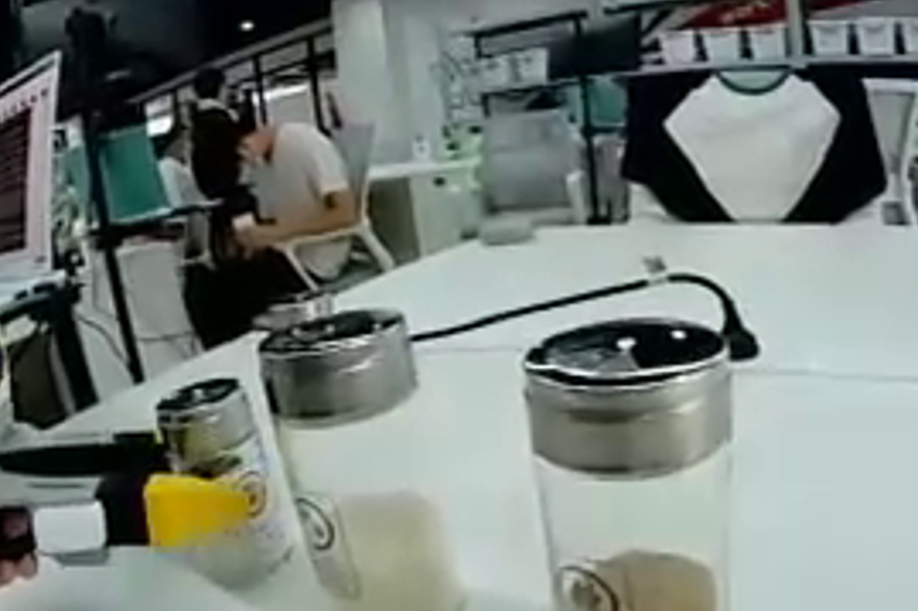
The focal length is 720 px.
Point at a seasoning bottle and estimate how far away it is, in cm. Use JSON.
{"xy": [629, 394], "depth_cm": 16.3}
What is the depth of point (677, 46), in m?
4.805
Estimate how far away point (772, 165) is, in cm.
118.3
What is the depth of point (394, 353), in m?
0.229
